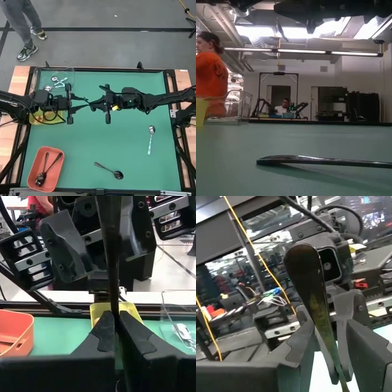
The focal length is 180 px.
The point at (237,236) and the dark bronze-looking spoon @ (311,277): distance in metres? Reply in plain English. -> Measured in 3D, the distance from the point at (237,236) to the dark bronze-looking spoon @ (311,277) is 3.58 meters.
Is it more than 0.21 meters from the camera to the dark bronze-looking spoon @ (311,277)? Return a boolean. -> False
am i right that the point at (212,308) is further from camera than the point at (354,354)
Return a boolean. -> True
what is distance between the point at (198,359) and the point at (286,322)
Measure in metres. Reply in plain English. -> As the crow flies, the point at (198,359) to the point at (286,322) is 3.70 meters.
Who's farther from the camera here, the point at (237,236) or the point at (291,317)? Reply in plain English. -> For the point at (237,236) versus the point at (291,317), the deeper object is the point at (237,236).
Work out whether the point at (286,322) or the point at (257,248) is the more distant one. Reply in plain English. -> Of the point at (286,322) and the point at (257,248), the more remote from the camera is the point at (257,248).
What's the spatial distance between the point at (212,308) and the point at (257,248) in metres? Reply in plain English. -> As the crow flies, the point at (212,308) to the point at (257,248) is 1.45 meters.
Distance from camera to the point at (198,359): does it exceed 7 meters? Return a boolean. -> False
